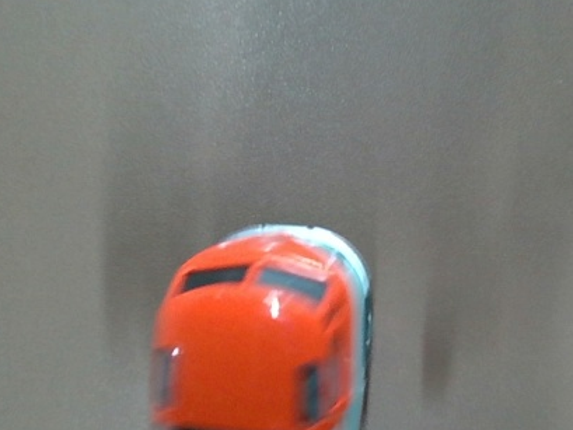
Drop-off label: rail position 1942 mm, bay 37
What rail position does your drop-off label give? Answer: The label gives a rail position of 1942 mm.
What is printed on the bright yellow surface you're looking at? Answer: The surface is a plain grey-brown, not bright yellow, and nothing is printed on it.
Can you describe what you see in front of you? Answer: A shiny orange-red toy vehicle with dark windows and a pale lower edge sits on a plain grey-brown surface, partly cut off by the bottom of the picture.
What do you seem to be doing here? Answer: Possibly reaching for a toy vehicle
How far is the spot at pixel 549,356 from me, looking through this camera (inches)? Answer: 6.5
